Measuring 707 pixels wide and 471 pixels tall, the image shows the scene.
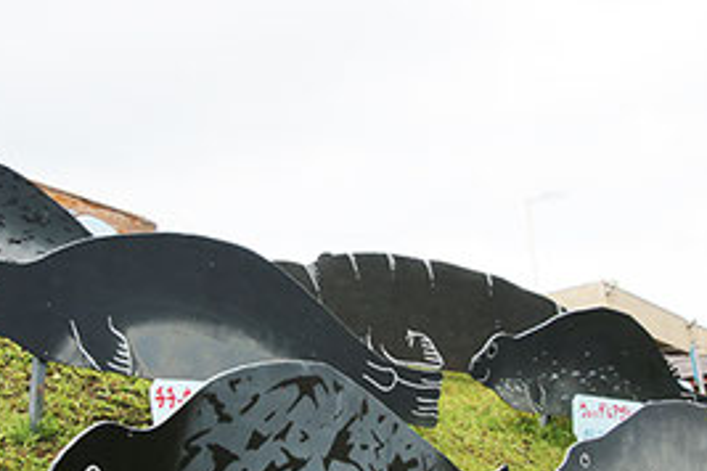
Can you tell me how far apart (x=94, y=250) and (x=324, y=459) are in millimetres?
1855

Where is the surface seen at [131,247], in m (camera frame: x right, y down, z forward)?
(-1.17, 0.07, 5.22)

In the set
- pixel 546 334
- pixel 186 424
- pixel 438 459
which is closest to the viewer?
pixel 186 424

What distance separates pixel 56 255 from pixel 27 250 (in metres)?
1.56

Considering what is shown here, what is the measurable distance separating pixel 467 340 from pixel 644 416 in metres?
2.69

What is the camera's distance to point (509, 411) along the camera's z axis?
25.4ft

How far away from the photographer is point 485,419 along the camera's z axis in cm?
743

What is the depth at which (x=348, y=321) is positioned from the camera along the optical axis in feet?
25.7

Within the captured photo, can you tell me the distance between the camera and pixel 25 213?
648cm

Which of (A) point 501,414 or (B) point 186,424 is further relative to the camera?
(A) point 501,414

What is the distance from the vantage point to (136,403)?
6.31 metres

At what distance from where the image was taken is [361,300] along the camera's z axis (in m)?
7.95

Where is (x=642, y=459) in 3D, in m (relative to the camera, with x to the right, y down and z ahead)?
(1.63, 1.27, 5.65)

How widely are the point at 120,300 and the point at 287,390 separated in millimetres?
1601

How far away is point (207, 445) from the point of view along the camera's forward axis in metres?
3.50

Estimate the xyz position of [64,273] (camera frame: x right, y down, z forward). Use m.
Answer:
(-1.44, 0.20, 4.97)

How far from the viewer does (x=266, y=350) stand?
5.52 meters

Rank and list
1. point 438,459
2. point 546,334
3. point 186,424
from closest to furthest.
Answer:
point 186,424, point 438,459, point 546,334

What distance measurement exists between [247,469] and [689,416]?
3333 millimetres

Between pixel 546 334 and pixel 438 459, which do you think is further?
pixel 546 334

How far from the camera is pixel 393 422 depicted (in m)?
4.35

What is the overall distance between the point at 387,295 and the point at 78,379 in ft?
8.57
